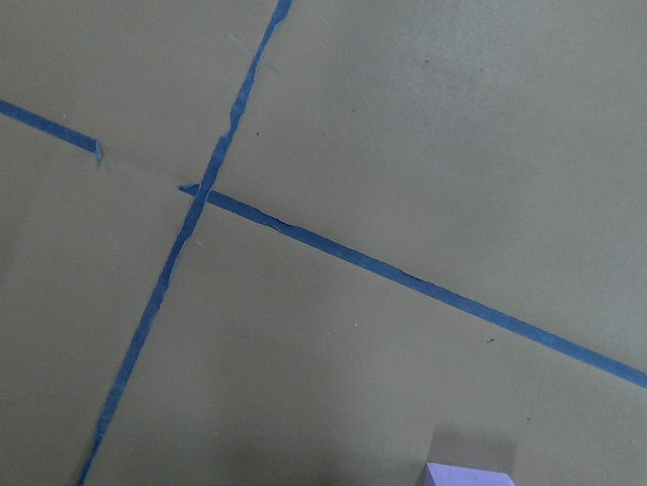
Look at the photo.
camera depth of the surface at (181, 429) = 0.354 metres
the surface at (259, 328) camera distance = 0.353 metres
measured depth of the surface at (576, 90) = 0.346 metres
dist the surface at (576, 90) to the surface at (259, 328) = 0.296 metres
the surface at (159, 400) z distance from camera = 0.355 metres
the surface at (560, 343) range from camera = 0.346 metres
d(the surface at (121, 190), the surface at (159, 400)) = 0.162 metres
